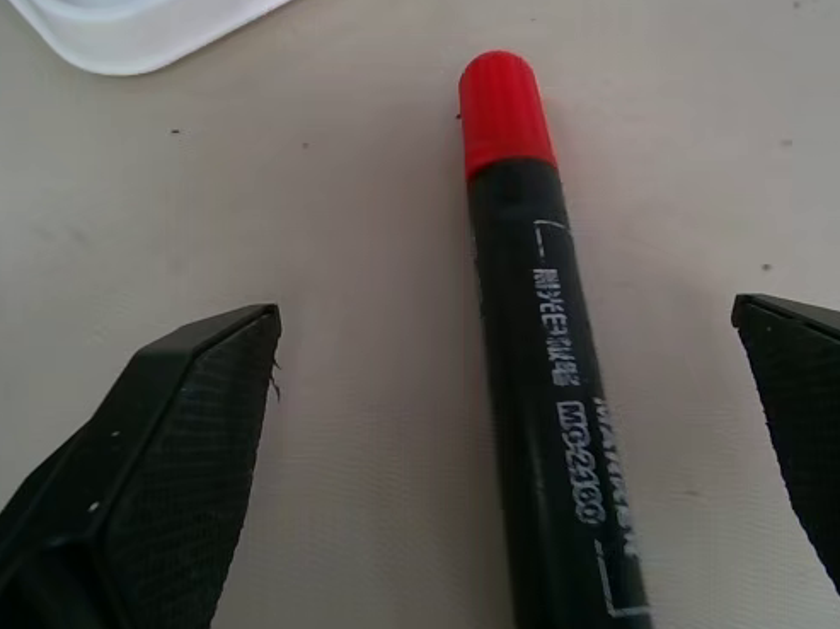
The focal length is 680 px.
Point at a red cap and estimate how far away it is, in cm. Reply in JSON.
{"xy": [505, 126], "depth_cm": 12.7}
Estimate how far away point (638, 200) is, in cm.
14.0
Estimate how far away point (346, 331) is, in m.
0.122
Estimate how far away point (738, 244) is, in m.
0.135
